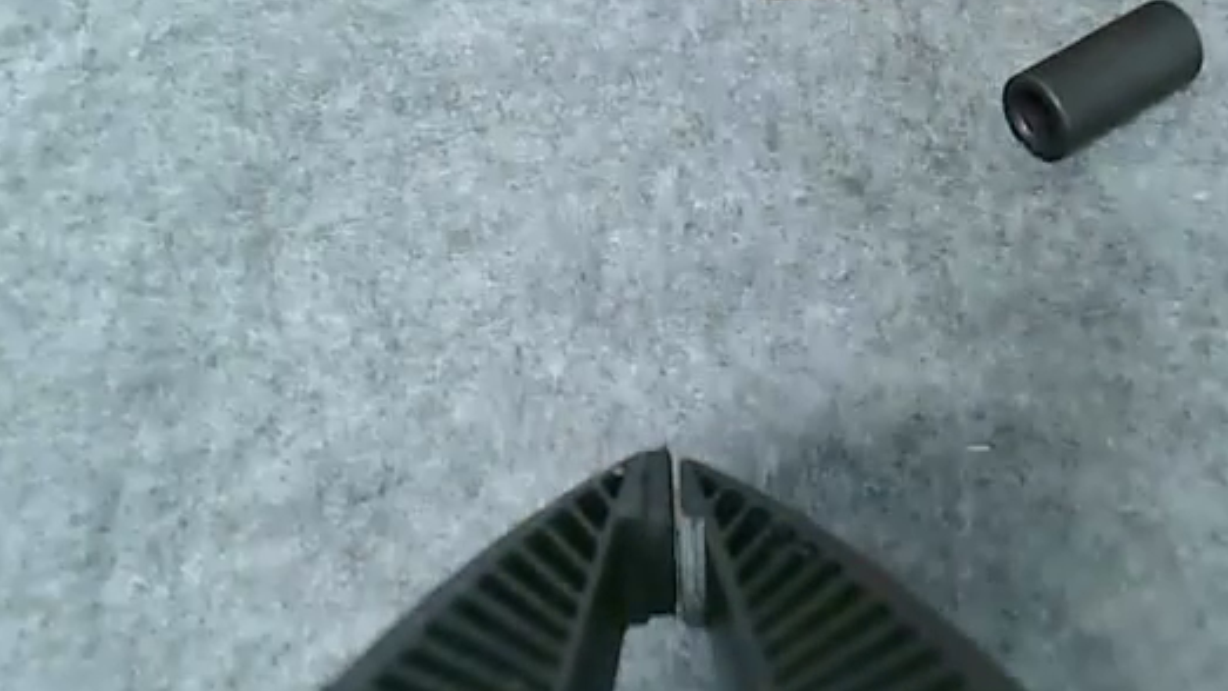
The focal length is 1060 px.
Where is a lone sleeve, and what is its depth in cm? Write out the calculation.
Pixel: (1100, 81)
Edges: (1081, 37), (1128, 121)
Apparent span = sqrt((1128 - 1081)**2 + (121 - 37)**2) = 96 px
True span ~ 1.8 cm
Depth = focal length * true span / apparent span = 1060 * 1.8 / 96 = 19.9 cm
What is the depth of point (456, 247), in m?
0.199
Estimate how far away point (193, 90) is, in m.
0.214
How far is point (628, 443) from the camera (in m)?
0.182
